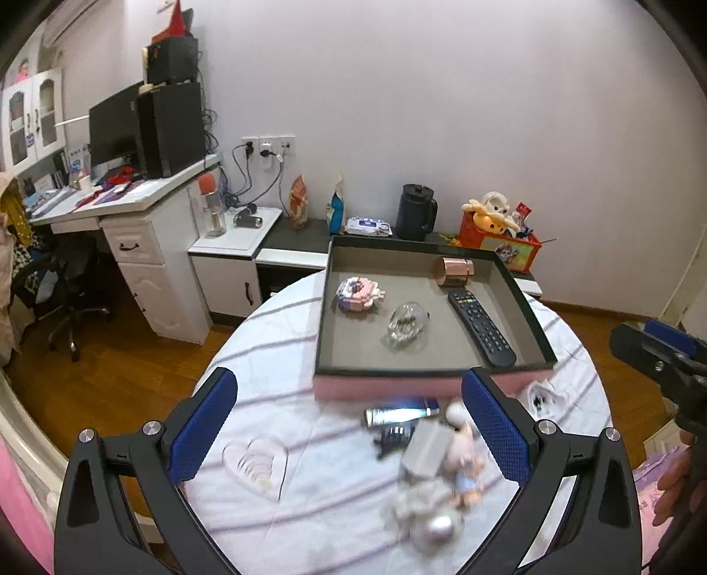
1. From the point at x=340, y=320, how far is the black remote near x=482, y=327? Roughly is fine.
Approximately 19 centimeters
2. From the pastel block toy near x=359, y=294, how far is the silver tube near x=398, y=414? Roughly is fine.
Approximately 16 centimeters
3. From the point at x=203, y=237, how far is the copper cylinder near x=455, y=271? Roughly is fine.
Approximately 101 centimeters
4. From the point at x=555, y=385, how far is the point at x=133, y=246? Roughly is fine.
Approximately 121 centimeters
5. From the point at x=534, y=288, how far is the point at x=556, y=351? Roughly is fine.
Approximately 79 centimeters
